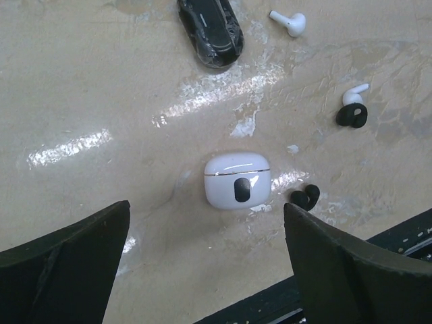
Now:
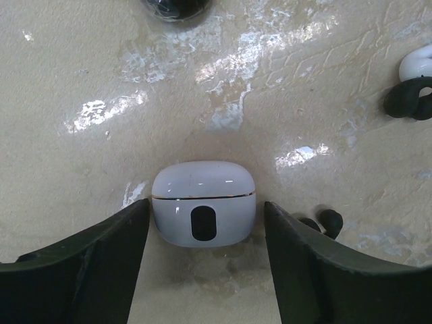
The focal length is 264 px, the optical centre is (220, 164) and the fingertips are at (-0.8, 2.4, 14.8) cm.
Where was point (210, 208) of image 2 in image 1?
[247, 179]
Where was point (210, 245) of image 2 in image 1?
[244, 206]
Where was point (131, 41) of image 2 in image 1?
[186, 77]
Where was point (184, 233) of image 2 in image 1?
[228, 198]
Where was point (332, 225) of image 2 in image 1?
[313, 193]
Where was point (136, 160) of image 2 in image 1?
[185, 154]
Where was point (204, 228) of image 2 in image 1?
[243, 193]
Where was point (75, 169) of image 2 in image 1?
[141, 161]
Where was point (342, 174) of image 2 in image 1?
[316, 162]
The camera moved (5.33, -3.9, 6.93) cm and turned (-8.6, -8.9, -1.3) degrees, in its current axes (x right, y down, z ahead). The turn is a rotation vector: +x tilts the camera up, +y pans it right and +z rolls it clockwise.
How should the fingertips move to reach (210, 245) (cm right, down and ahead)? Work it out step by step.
Same point in image 1: (244, 206)
Lens distortion: small
Without the rotation = (244, 206) rotated by (8.6, 8.9, 1.3) degrees = (285, 168)
Parallax in y = 168 - 245 = -77 px
Pixels from centre = 168 - 164 = 4 px
Depth = (focal length × move down - pixels from centre × move ahead) / parallax = (264 × (-3.9) - 4 × 6.93) / (-77) = (-1029.6 - 27.72) / (-77) = -1057.32 / (-77) = 13.7 cm
Right of the camera = (x - centre x) × depth / focal length = (210 - 220) × 13.7 / 264 = -0.5 cm
Down from the camera = (y - centre y) × depth / focal length = (245 - 164) × 13.7 / 264 = 4.2 cm
Offset = (right, down, depth) - fingertips = (-0.5, 4.2, 13.7) - (-0.8, 2.4, 14.8) = (0.3, 1.8, -1.1) cm
Is that point where the fingertips would close? yes
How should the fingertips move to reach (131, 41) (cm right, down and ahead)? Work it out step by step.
Same point in image 1: (186, 77)
Lens distortion: small
Without the rotation = (186, 77) rotated by (8.6, 8.9, 1.3) degrees = (229, 31)
Parallax in x = 229 - 131 = 98 px
Pixels from centre = 229 - 220 = 9 px
Depth = (focal length × move right - pixels from centre × move ahead) / parallax = (264 × 5.33 - 9 × 6.93) / 98 = (1407.12 - 62.37) / 98 = 1344.75 / 98 = 13.7 cm
Right of the camera = (x - centre x) × depth / focal length = (131 - 220) × 13.7 / 264 = -4.6 cm
Down from the camera = (y - centre y) × depth / focal length = (41 - 164) × 13.7 / 264 = -6.4 cm
Offset = (right, down, depth) - fingertips = (-4.6, -6.4, 13.7) - (-0.8, 2.4, 14.8) = (-3.8, -8.8, -1.1) cm
Is that point where the fingertips would close? no
